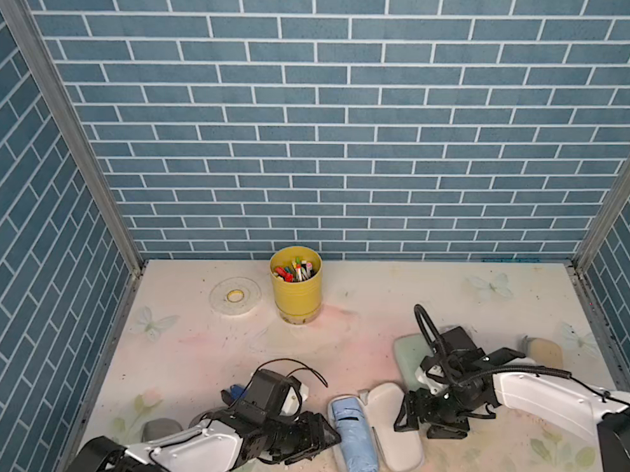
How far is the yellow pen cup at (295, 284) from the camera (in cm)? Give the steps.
Actual span ≈ 18.2 cm
Endpoints: (295, 244), (295, 324)
Span in the image = 324 - 244 = 80 px
Focal length ≈ 470 px
Distance from the camera = focal length * actual span / span in the image = 470 * 18.2 / 80 = 106.9 cm
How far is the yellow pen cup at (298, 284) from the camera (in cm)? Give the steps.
Actual span ≈ 10.6 cm
Endpoints: (273, 284), (322, 284)
Span in the image = 322 - 273 = 49 px
Distance from the camera = focal length * actual span / span in the image = 470 * 10.6 / 49 = 101.7 cm
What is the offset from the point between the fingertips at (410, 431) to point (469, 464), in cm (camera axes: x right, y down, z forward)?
11.3, 6.6, 0.9
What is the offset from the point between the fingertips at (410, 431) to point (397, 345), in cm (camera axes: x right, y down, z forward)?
-0.8, -15.0, 14.2
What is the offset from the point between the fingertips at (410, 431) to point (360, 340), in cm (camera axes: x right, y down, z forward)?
-8.9, -15.8, 19.1
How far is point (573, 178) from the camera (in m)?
1.076
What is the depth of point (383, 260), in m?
1.252
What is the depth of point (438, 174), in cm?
106.6
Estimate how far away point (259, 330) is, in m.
1.099
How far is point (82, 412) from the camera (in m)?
1.014
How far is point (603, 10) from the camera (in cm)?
81.3
